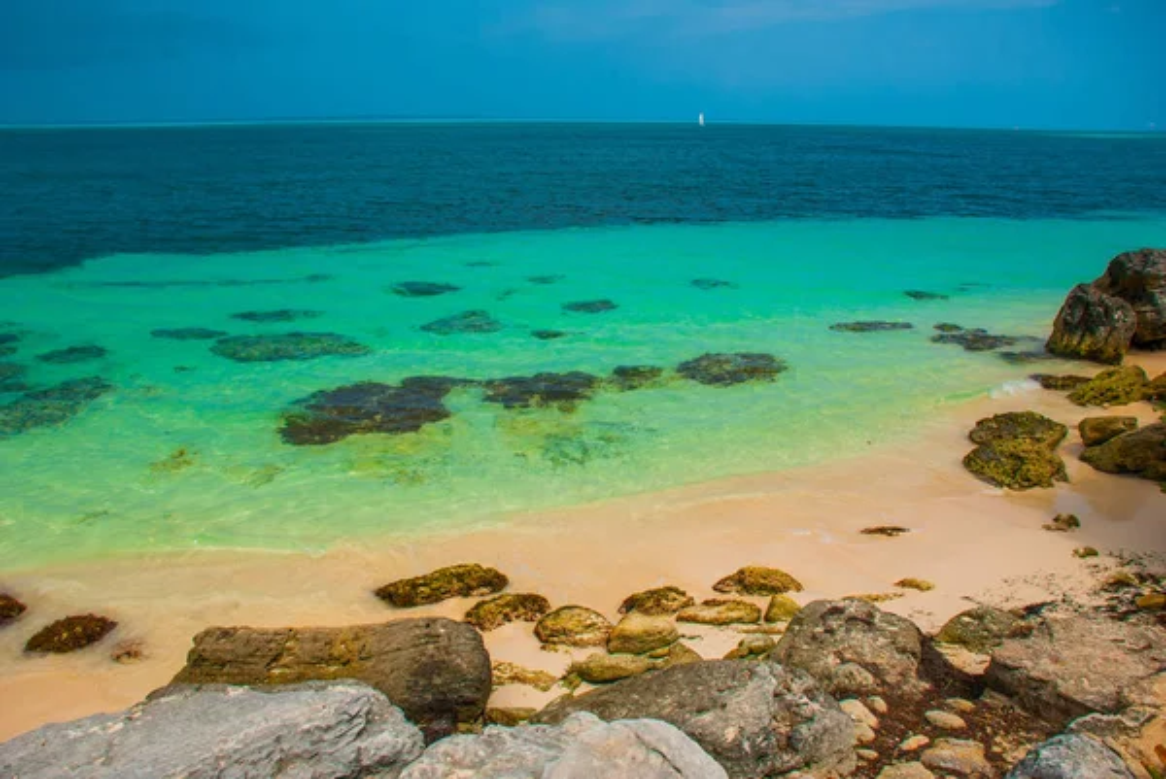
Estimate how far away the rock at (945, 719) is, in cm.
581.6
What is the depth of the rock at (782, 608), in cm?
785.0
